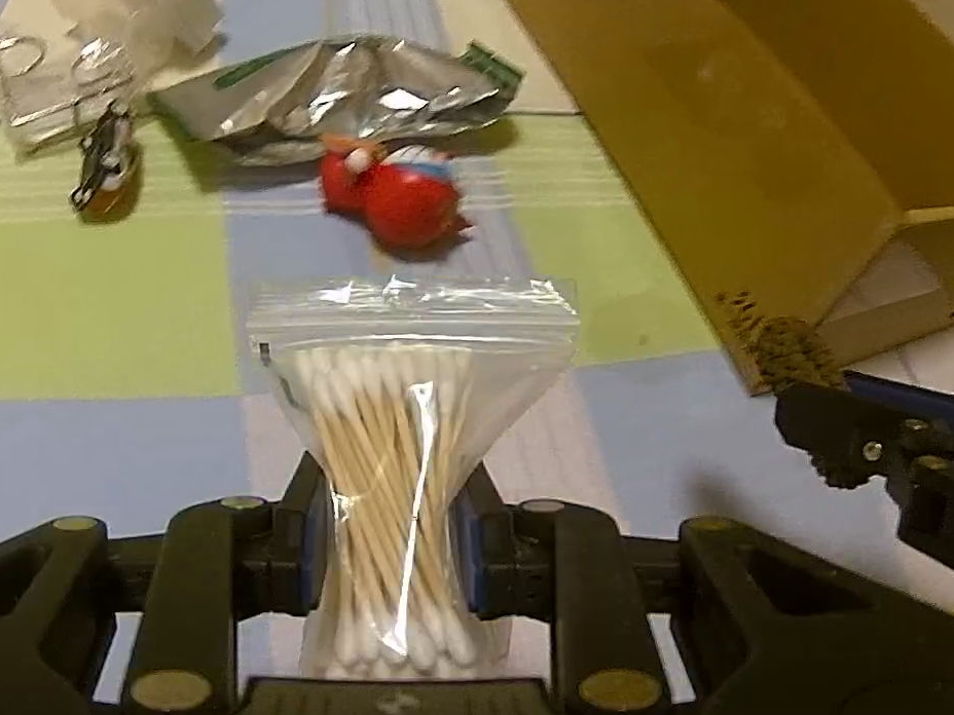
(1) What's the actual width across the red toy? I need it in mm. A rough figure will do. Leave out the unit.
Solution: 45
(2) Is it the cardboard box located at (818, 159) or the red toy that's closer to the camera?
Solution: cardboard box
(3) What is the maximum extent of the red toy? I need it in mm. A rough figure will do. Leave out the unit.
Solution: 64
